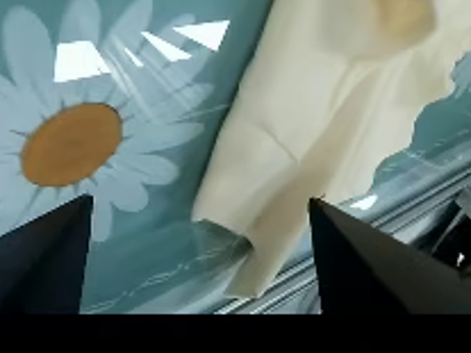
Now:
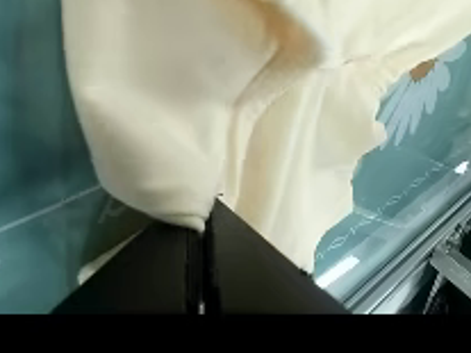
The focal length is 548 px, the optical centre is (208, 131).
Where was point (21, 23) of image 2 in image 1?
out of view
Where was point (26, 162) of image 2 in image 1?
[230, 77]
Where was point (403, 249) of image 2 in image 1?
[438, 187]
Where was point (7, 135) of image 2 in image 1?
[227, 60]
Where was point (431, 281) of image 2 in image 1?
[453, 220]
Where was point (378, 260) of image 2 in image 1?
[416, 191]
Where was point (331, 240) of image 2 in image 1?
[386, 166]
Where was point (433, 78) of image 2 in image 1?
out of view
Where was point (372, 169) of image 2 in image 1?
[429, 117]
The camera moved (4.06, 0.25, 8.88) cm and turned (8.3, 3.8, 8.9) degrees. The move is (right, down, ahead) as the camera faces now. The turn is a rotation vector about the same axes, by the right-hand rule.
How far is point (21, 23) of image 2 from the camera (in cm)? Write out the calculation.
In image 1: out of view, so can't triangulate
Estimated depth ~ 12.6 cm
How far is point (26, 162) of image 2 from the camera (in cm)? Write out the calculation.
In image 1: (230, 77)
Lens distortion: small
Corrected for the turn = (230, 77) rotated by (-8.3, -3.8, -8.9) degrees = (191, 156)
Shift in x = 191 - 26 = 165 px
Pixels from centre = 191 - 208 = -17 px
Depth = (focal length * move right - pixels from centre * move ahead) / shift = (548 * 4.06 - (-17) * 8.88) / 165 = (2224.88 - (-150.96)) / 165 = 2375.84 / 165 = 14.4 cm
